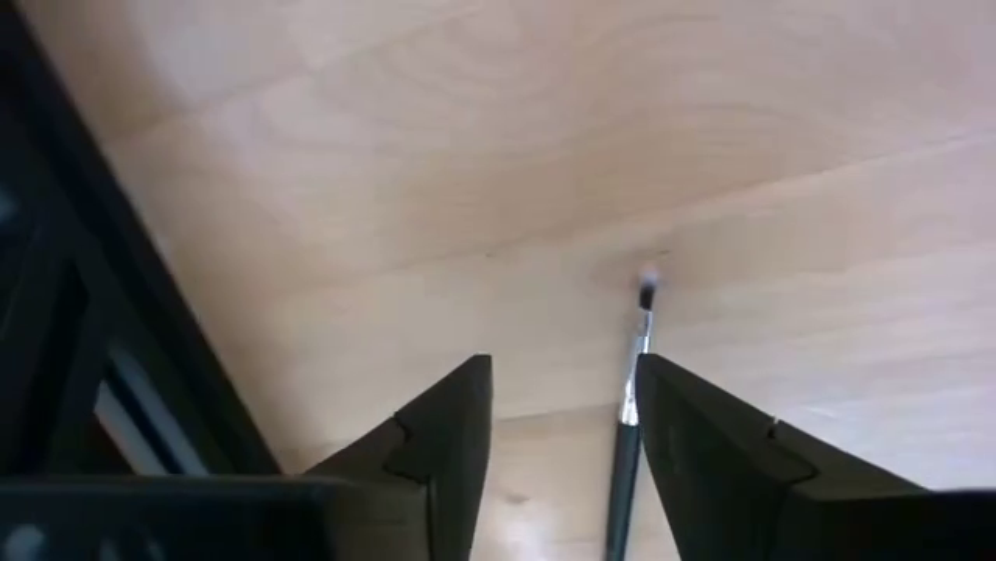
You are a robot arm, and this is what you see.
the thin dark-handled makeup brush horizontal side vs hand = right
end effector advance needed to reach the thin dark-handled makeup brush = 2.0 centimeters
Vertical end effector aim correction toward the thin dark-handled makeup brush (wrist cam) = down
